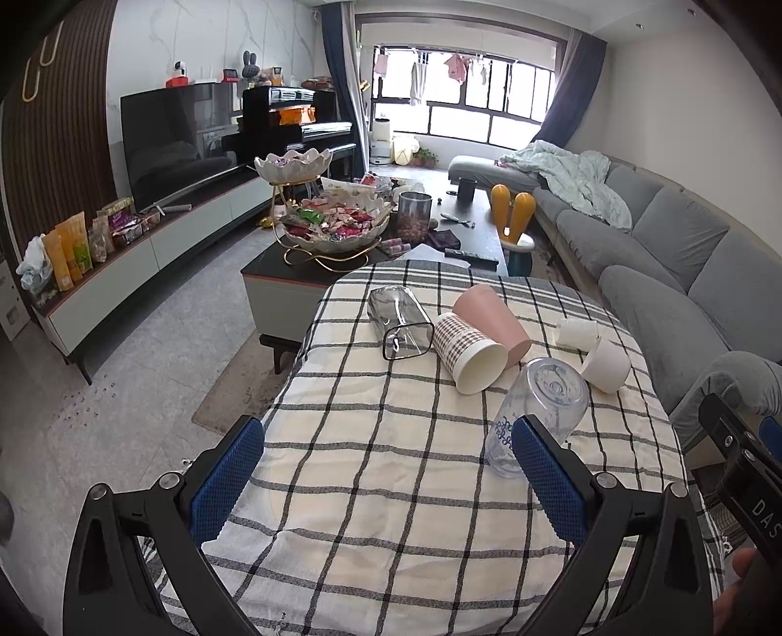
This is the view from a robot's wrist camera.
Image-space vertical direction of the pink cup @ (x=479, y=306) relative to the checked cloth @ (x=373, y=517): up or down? up
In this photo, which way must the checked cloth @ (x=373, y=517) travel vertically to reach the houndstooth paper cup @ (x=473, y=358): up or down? up
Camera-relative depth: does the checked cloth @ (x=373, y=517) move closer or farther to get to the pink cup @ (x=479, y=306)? farther
